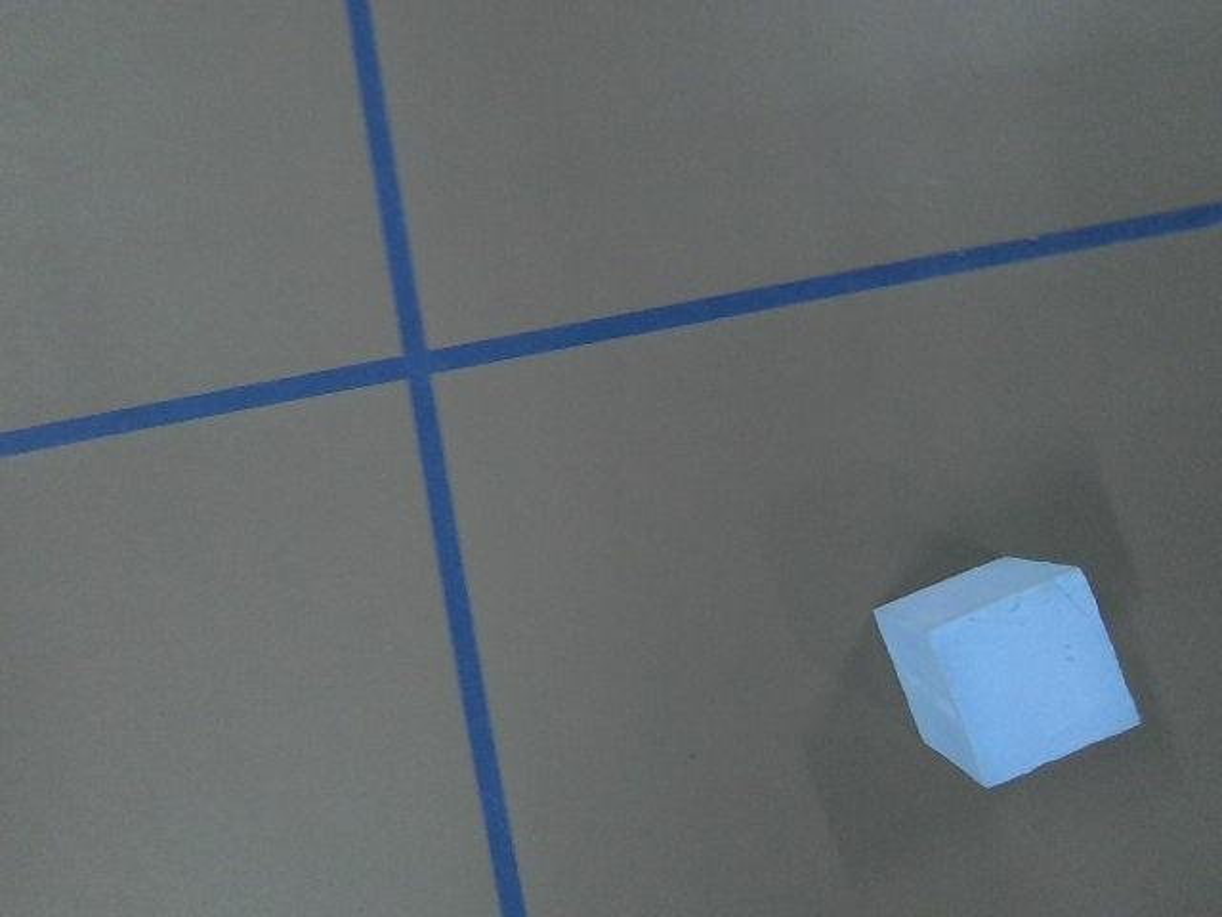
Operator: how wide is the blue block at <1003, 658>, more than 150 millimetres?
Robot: Nope
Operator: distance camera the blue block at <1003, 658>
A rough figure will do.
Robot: 12 inches
